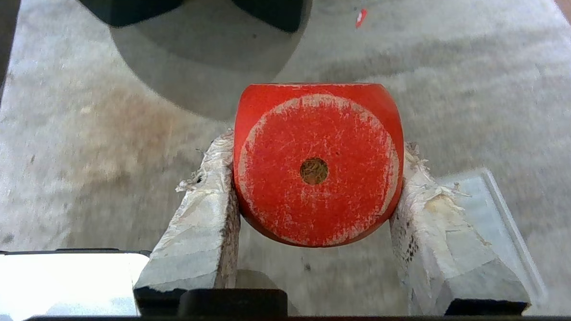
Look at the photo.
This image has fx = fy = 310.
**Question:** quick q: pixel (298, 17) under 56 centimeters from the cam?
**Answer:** No

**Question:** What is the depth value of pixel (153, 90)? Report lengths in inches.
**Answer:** 32 inches

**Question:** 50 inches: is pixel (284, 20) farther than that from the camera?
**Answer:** No

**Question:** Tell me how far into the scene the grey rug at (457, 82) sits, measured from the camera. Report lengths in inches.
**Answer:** 30 inches

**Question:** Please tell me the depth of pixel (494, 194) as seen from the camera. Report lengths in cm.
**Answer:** 65 centimeters

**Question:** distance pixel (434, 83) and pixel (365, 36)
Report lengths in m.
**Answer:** 0.22 meters

